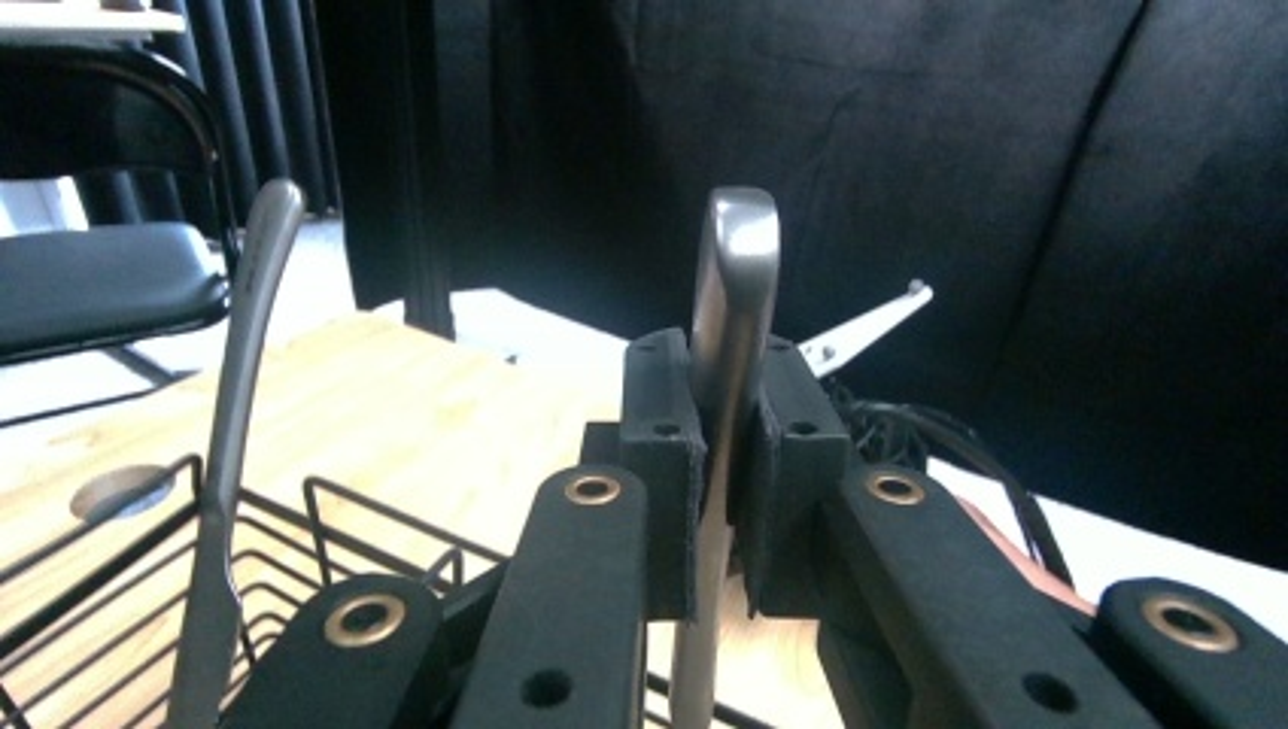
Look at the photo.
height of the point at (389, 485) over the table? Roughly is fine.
0mm.
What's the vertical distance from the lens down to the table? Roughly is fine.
286mm.
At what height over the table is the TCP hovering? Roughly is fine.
224mm.
